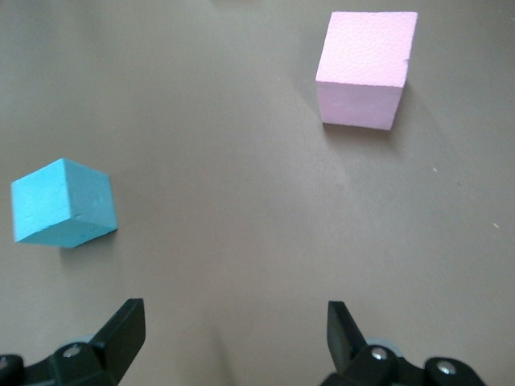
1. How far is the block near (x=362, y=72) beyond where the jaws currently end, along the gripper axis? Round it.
about 0.07 metres
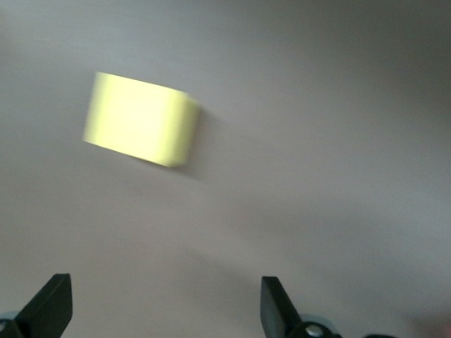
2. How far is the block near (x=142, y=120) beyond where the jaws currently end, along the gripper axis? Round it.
about 0.10 metres
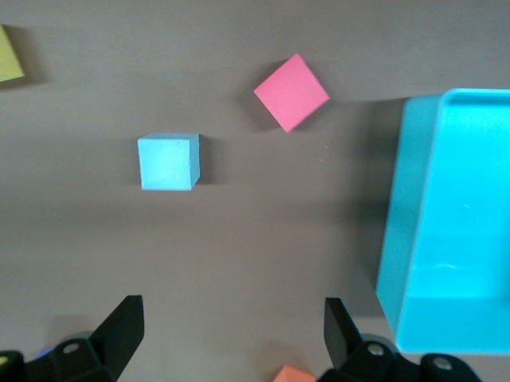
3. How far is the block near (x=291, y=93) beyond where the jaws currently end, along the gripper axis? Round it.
about 0.19 metres
